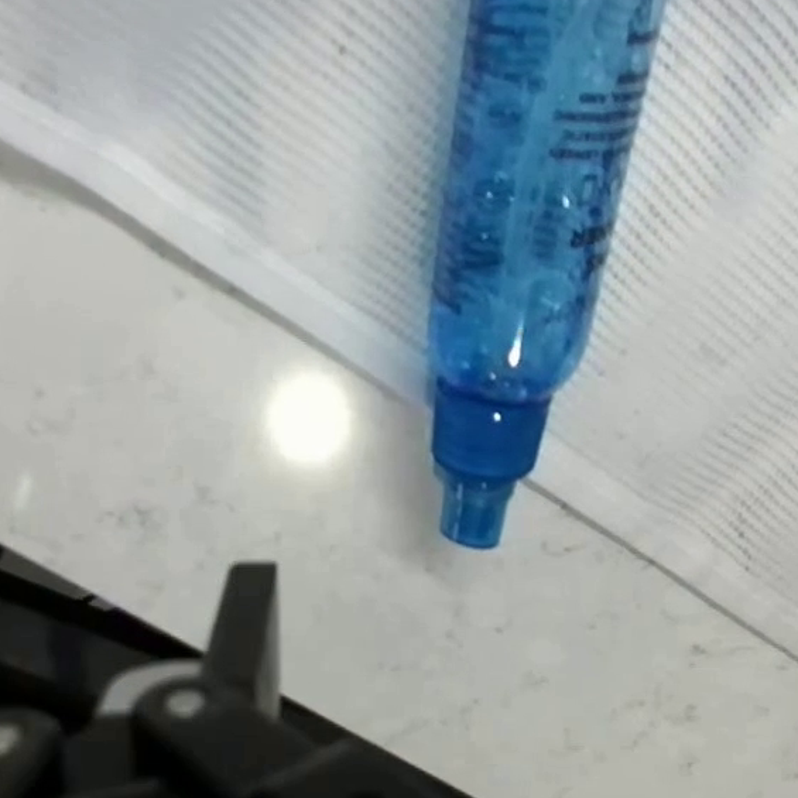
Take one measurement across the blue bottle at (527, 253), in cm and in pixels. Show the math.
True size ~ 2.9 cm
Opposite edges: (438, 240), (602, 265)
Size in the image = sqrt((602 - 438)**2 + (265 - 240)**2) = 166 px
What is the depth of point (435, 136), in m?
0.197
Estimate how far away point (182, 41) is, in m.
0.184
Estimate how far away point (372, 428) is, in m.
0.229
